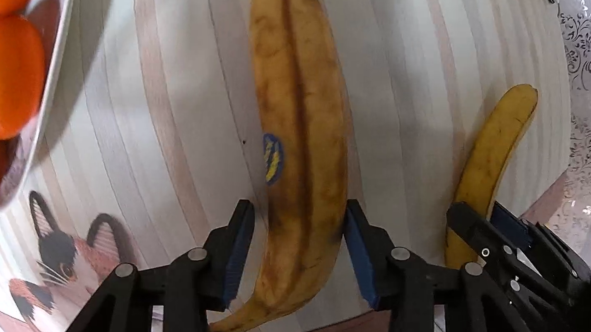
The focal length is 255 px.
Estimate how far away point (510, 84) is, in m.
0.130
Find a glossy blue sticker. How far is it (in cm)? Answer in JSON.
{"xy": [273, 159], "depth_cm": 9.6}
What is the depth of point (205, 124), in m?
0.100
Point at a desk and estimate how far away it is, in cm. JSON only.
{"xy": [170, 65], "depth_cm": 9.3}
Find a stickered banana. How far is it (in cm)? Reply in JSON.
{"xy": [299, 123], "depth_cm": 9.0}
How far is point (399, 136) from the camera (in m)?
0.116
